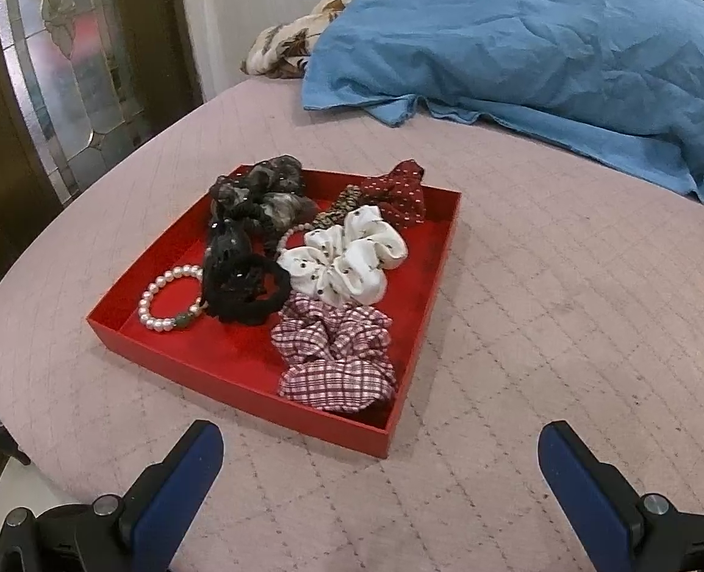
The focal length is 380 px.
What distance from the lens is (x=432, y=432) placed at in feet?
0.661

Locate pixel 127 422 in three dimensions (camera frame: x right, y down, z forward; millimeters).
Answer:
(-159, 91, 215)

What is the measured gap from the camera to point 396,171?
306 mm

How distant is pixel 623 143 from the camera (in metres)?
0.448

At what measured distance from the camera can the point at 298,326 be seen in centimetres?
22.7

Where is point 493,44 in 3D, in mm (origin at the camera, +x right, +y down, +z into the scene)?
(213, -389, 475)

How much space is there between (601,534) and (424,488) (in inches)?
5.27

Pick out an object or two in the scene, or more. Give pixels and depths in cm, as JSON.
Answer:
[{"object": "red tray", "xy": [239, 366], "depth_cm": 24.0}, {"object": "pink quilted bedspread", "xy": [538, 346], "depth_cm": 24.1}]

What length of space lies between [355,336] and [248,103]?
627 mm

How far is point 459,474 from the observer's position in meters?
0.181

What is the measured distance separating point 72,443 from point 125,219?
0.294 m

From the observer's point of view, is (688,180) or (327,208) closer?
(327,208)

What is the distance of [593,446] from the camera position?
7.06 inches

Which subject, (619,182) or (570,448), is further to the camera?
(619,182)

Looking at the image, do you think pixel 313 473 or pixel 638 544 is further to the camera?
pixel 313 473

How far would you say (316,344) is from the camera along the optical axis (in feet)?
0.688

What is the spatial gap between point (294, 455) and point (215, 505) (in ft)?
0.189

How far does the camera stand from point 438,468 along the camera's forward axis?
18.5 cm
